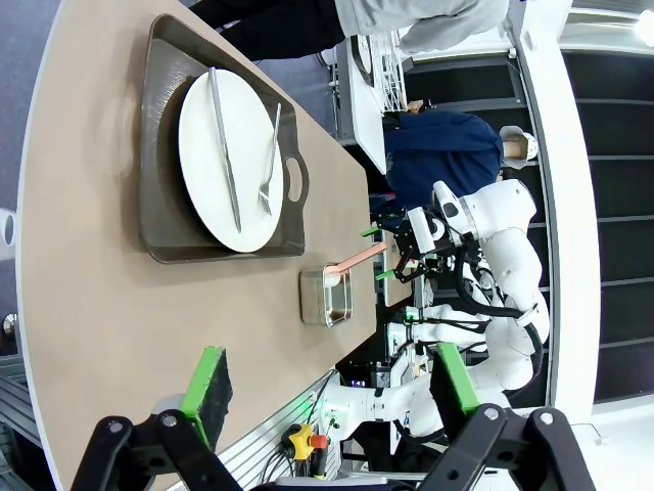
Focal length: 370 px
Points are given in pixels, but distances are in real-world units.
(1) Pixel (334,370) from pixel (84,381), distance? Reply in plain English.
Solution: ~1.07 metres
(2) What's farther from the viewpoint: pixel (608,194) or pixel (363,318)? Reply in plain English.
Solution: Pixel (608,194) is further away.
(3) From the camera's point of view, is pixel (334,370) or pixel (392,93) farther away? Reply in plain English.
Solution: The farther one is pixel (392,93).
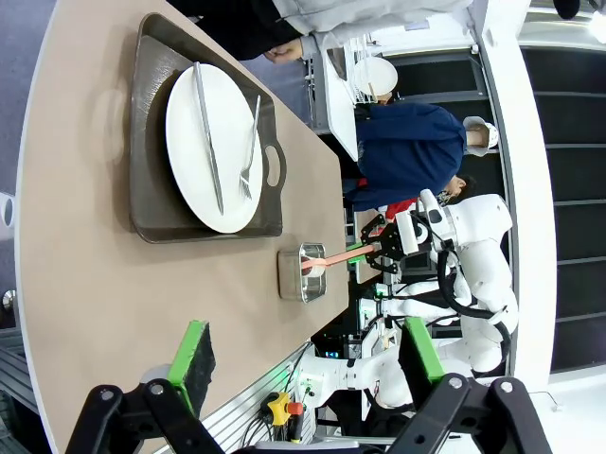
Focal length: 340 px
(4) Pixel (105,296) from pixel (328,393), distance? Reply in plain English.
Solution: ~1.00 metres
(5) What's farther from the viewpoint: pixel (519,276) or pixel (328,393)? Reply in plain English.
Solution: Pixel (519,276) is further away.
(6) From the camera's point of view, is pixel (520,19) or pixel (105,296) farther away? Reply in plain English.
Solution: The farther one is pixel (520,19).
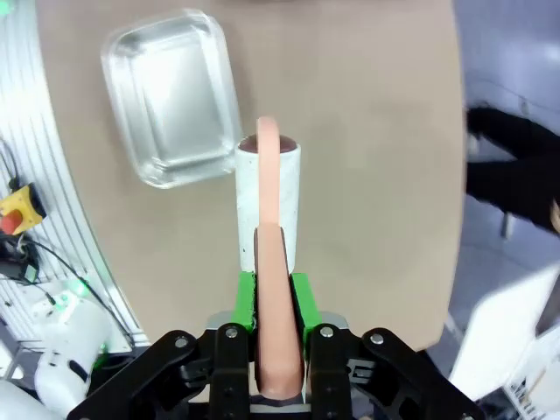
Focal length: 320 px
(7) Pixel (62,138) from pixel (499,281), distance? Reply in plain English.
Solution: ~2.35 metres
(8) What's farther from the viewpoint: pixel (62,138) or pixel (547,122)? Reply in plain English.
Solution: Pixel (547,122) is further away.
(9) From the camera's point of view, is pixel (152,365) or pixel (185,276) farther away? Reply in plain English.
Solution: The farther one is pixel (185,276).
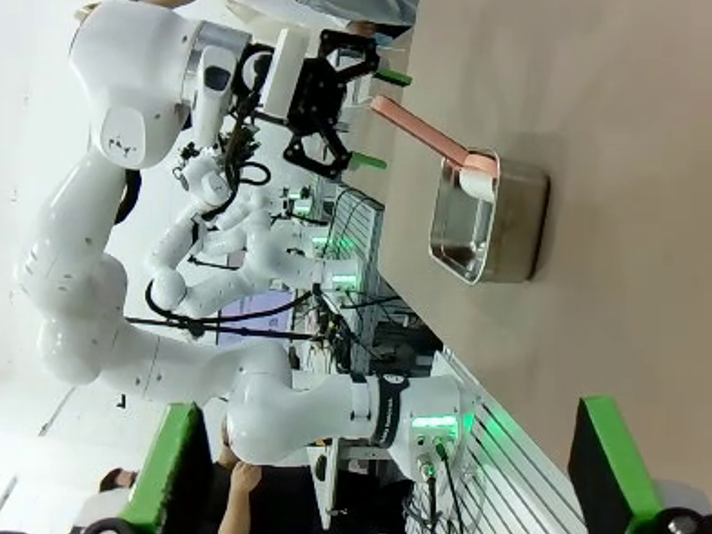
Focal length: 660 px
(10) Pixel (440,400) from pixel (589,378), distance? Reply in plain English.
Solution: ~0.63 metres
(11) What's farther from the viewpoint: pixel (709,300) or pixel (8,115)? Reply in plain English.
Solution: Pixel (8,115) is further away.
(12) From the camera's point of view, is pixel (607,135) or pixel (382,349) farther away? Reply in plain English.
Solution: The farther one is pixel (382,349).
